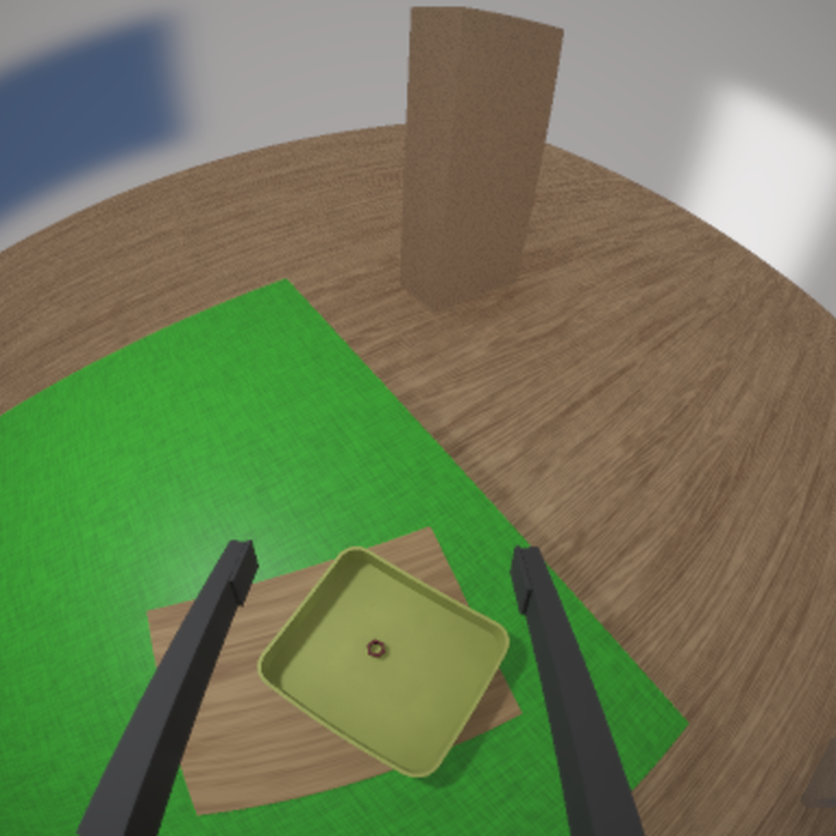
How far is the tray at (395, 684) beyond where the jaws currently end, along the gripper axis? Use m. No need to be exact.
Estimated 0.10 m.
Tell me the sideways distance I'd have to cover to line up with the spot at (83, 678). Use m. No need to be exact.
Around 0.33 m left.
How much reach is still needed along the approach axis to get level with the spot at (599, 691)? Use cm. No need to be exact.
9 cm ahead.
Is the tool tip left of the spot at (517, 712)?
yep
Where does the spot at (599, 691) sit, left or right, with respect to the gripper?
The spot at (599, 691)? right.
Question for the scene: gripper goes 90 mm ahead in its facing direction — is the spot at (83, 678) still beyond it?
nope
